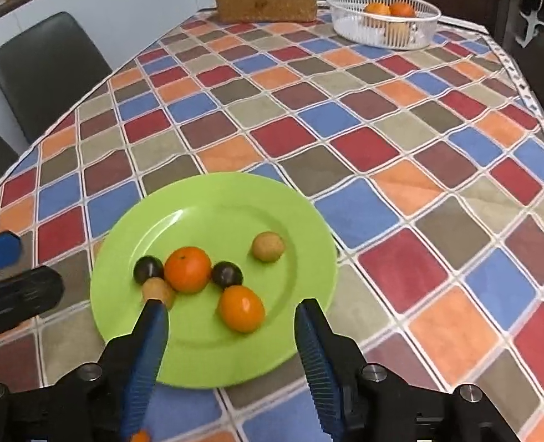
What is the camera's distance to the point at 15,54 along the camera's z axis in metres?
0.723

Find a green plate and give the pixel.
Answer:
[227,211]

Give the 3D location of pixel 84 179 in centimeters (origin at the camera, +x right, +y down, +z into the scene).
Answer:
(-25.1, -5.6, 41.0)

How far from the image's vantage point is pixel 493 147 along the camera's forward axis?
0.395 meters

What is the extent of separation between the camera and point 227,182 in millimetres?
352

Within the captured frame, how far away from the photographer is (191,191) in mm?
350

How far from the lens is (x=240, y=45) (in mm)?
658

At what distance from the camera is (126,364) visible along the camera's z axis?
8.4 centimetres

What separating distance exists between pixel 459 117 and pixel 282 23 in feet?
1.688

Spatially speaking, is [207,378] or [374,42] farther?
[374,42]

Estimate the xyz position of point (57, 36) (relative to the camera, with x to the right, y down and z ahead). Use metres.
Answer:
(-0.680, -0.608, 0.830)

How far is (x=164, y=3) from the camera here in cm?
140.2

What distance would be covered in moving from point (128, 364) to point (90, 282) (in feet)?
0.855

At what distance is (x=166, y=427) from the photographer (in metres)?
0.214

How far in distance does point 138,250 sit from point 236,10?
0.712 meters

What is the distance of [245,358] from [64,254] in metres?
0.238

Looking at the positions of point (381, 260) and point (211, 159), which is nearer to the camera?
point (381, 260)

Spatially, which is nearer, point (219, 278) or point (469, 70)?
point (219, 278)
